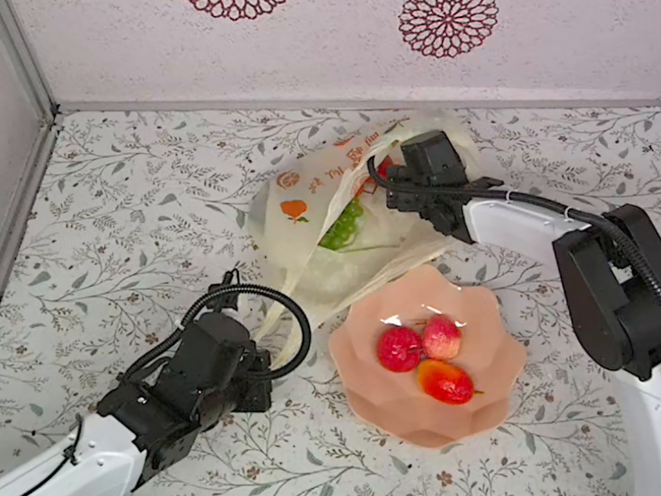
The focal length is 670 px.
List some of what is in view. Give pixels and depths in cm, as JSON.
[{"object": "red yellow peach", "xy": [444, 338], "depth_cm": 88.5}]
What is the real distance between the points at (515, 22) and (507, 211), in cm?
54.4
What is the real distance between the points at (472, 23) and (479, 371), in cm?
58.9
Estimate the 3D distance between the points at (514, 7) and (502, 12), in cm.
2.0
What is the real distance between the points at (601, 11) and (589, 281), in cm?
70.0
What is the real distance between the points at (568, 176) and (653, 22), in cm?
30.3
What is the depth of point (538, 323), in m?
0.97
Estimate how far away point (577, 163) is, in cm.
115.9
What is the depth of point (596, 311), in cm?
58.5
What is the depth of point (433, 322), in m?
0.90
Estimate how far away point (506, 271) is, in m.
1.02
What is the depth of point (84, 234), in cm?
106.8
